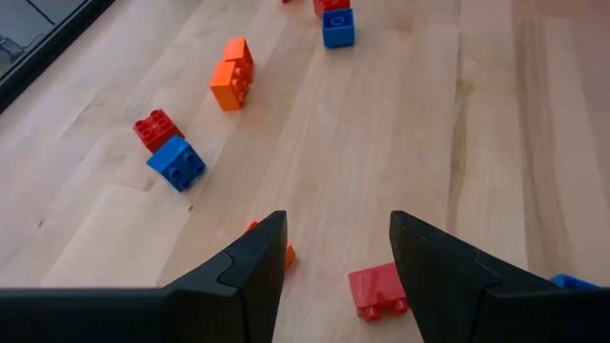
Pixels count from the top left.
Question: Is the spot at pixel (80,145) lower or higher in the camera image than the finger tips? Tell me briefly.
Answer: In the camera image, the spot at pixel (80,145) appears higher than the finger tips.

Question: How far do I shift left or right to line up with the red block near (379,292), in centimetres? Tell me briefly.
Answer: Close to 2.8 cm to the right.

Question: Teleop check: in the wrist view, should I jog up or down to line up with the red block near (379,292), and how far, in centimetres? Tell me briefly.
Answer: 5.8 cm down relative to the gripper axis.

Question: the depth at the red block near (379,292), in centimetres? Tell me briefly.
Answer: Approximately 16.2 cm.

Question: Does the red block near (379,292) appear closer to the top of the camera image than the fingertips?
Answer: No.

